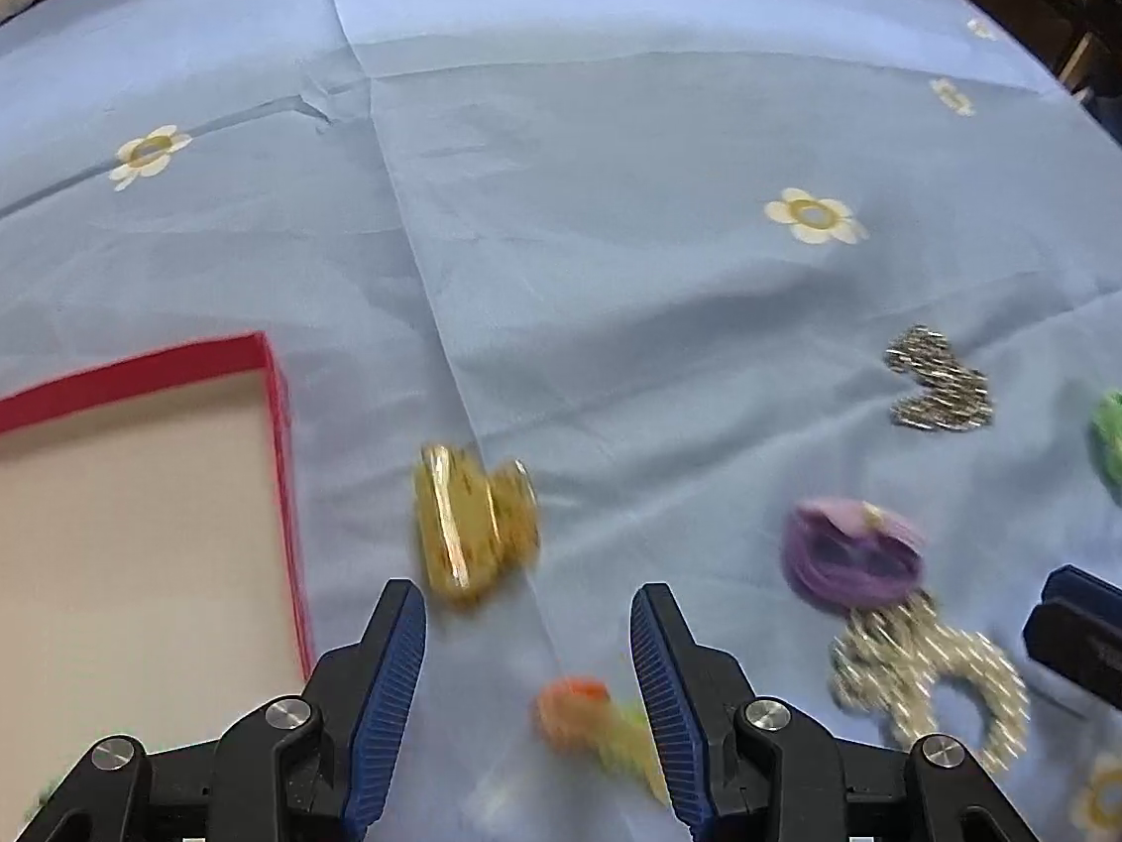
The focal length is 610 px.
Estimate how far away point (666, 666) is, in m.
0.090
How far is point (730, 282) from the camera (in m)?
0.227
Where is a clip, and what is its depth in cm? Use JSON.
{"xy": [471, 531], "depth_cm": 15.7}
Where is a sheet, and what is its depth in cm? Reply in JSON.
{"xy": [604, 119], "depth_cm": 27.0}
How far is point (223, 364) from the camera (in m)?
0.178
